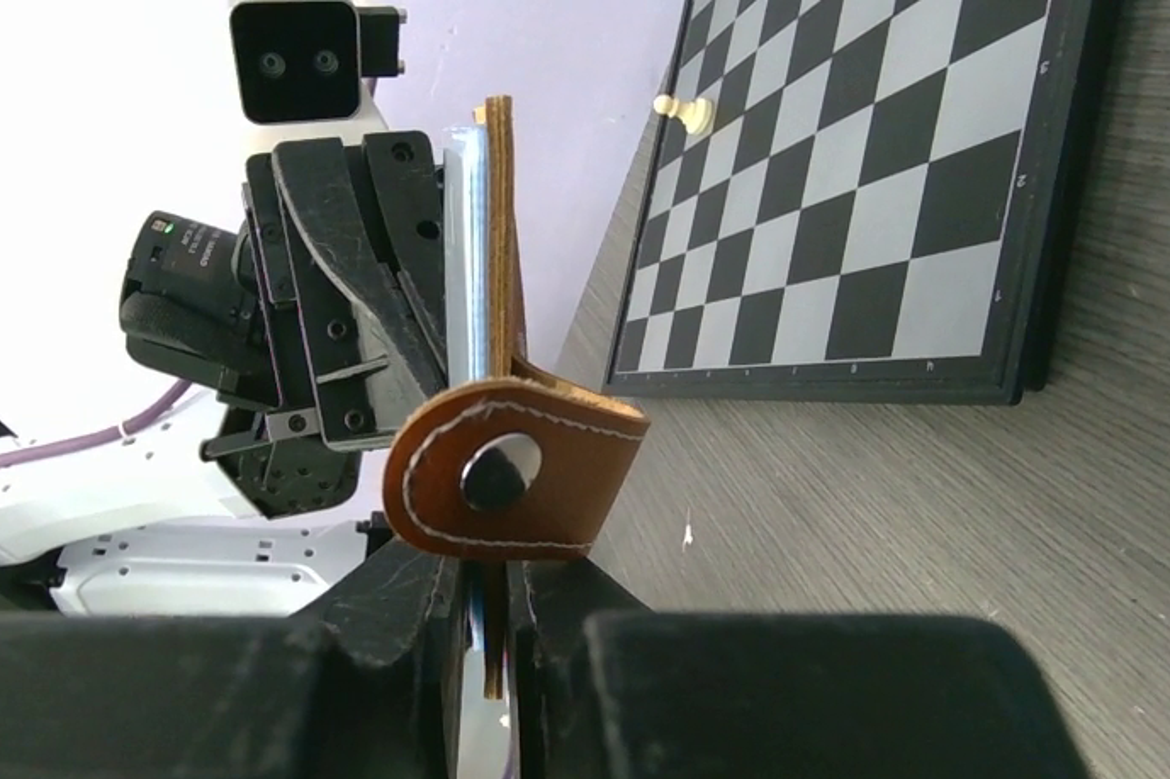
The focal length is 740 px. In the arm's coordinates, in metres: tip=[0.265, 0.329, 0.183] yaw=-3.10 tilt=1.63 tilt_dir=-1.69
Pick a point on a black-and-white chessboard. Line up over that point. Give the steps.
Black-and-white chessboard: pixel (849, 255)
Spot straight below the gripper: (1103, 648)
Error right in the image ≈ 0.020 m, after correcting for the viewing angle (in raw pixels, the point is left of the landing spot)
Error up in the image ≈ 0.154 m
Image right, in the arm's axes = (cos(yaw), sin(yaw)) = (cos(-3.10), sin(-3.10)) = (-0.999, -0.042)
Image up, in the arm's axes = (-sin(yaw), cos(yaw)) = (0.042, -0.999)
Move = error right × image right + error up × image up = 0.020 × (-0.999, -0.042) + 0.154 × (0.042, -0.999) = (-0.014, -0.155) m
Goal = tip + move = (0.265, 0.329) + (-0.014, -0.155) = (0.251, 0.174) m
Distance to move = √((-0.014)² + (-0.155)²) = 0.156 m
Already lined up (within 0.02 m)? 0.156 ≥ 0.02, so no
